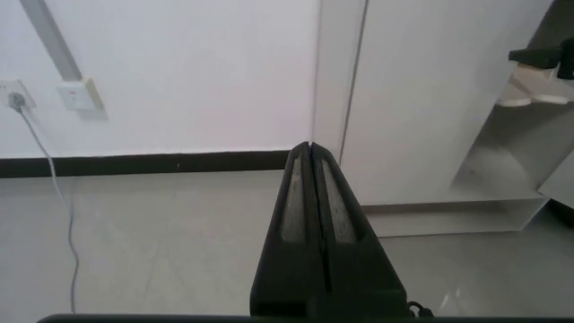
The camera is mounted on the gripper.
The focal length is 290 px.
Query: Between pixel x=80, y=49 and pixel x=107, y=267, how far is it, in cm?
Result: The distance from pixel x=107, y=267 to pixel x=80, y=49 is 47.5 centimeters.
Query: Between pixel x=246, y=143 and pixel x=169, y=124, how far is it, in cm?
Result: The distance from pixel x=169, y=124 to pixel x=246, y=143 is 19.9 centimeters.
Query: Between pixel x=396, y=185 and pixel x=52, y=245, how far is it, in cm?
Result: The distance from pixel x=52, y=245 to pixel x=396, y=185 is 79.0 centimeters.
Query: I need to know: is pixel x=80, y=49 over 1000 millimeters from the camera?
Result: no
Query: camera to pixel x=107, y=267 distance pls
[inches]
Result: Pixel x=107, y=267 appears at a camera distance of 25.3 inches.
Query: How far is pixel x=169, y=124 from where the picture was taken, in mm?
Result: Measured from the camera, pixel x=169, y=124 is 739 millimeters away.
